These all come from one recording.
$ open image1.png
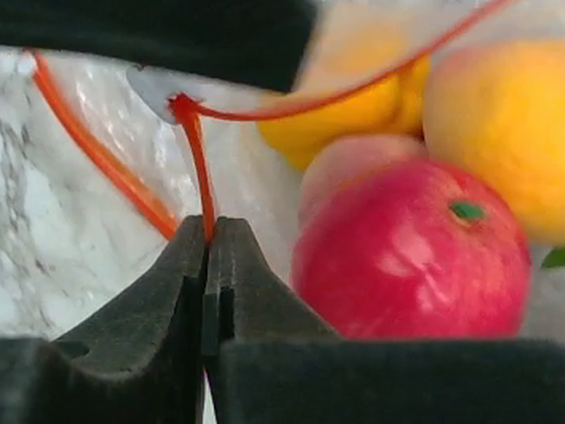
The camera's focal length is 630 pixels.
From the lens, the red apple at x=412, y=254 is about 187 millimetres away.
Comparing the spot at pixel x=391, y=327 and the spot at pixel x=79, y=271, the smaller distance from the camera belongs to the spot at pixel x=391, y=327.
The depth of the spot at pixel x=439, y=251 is 188 millimetres.
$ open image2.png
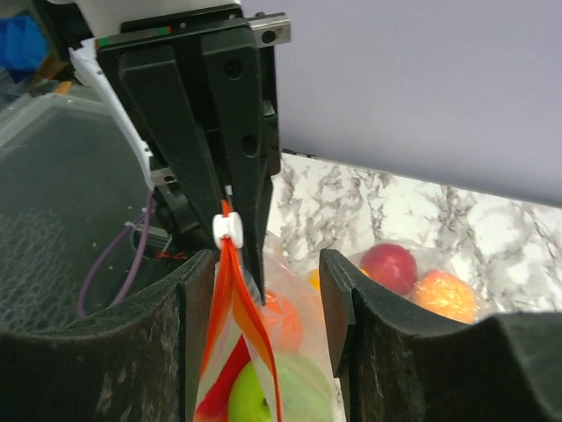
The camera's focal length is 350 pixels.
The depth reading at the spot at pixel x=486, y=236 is 565 millimetres.
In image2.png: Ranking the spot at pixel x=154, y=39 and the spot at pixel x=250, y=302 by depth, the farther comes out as the spot at pixel x=250, y=302.
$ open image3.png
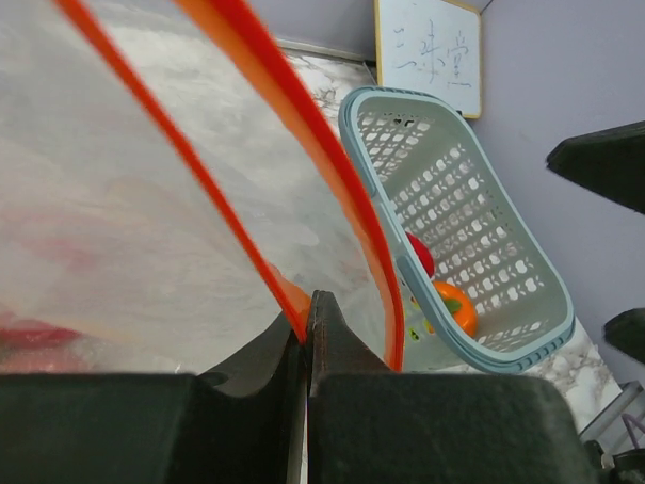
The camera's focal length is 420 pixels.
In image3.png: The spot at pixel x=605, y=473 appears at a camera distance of 500 millimetres.
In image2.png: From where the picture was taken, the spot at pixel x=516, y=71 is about 496 millimetres away.
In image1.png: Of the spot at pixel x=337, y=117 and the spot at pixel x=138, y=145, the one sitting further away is the spot at pixel x=138, y=145.
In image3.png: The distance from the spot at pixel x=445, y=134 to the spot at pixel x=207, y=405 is 506 millimetres.
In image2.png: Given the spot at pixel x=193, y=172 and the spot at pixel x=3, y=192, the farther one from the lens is the spot at pixel x=3, y=192.
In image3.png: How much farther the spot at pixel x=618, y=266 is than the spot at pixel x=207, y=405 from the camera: 662 millimetres.
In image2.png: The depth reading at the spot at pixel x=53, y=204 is 580 millimetres.
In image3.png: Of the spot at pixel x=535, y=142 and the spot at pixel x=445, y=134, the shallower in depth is the spot at pixel x=445, y=134.
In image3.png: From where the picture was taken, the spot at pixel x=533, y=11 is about 767 millimetres away.
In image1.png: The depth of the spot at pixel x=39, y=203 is 385 millimetres.
